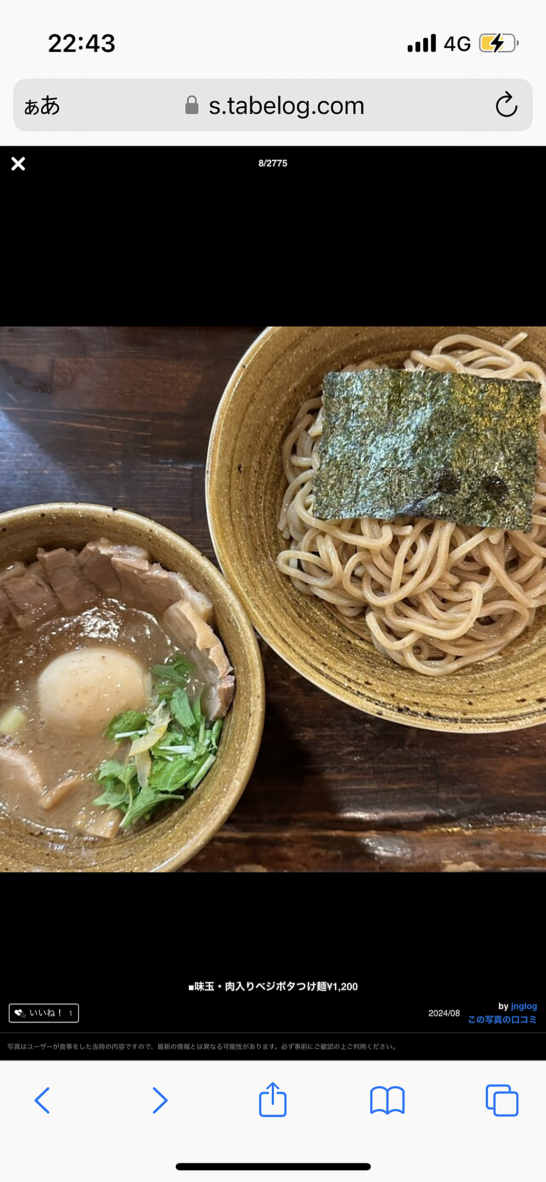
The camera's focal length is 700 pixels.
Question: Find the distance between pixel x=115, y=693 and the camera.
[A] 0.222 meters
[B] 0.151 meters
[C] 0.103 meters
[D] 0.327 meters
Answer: [D]

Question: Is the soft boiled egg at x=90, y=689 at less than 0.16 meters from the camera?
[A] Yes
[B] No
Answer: [B]

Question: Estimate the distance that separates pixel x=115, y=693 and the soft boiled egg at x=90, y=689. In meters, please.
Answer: 0.012 meters

